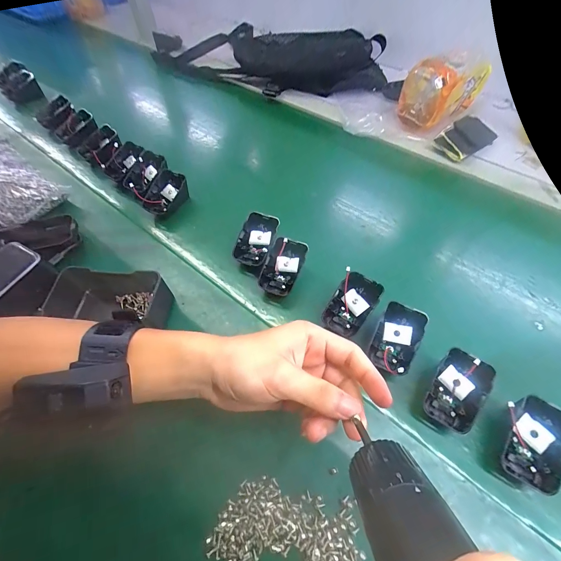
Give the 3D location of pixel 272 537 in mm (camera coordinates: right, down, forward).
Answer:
(-6, 203, 234)

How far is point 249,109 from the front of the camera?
703mm

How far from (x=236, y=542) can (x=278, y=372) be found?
0.155 metres

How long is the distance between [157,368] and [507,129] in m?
0.672

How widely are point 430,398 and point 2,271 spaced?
1.545 feet

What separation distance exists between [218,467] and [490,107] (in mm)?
729

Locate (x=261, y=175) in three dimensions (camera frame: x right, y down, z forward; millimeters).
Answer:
(-63, -344, 979)

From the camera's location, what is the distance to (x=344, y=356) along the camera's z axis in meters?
0.224

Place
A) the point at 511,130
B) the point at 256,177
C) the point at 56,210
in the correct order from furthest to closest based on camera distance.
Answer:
the point at 256,177
the point at 511,130
the point at 56,210

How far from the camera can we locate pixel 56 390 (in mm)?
182

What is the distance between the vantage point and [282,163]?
906 millimetres

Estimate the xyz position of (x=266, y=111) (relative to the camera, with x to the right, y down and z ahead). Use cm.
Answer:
(-3.2, -38.2, 67.4)

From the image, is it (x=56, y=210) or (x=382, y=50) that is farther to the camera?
(x=382, y=50)

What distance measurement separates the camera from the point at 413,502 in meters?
0.116

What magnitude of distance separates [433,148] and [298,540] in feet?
1.872

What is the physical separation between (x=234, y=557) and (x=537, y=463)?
10.44 inches

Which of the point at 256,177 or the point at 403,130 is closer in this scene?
the point at 403,130

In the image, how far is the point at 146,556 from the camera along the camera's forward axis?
24.3cm

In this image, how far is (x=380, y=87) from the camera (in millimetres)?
624

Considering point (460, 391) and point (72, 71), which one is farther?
point (72, 71)

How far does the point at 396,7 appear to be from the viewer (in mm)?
587

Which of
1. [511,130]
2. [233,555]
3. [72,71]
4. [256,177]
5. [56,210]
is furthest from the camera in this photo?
[256,177]

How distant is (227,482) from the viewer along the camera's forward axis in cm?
26.6
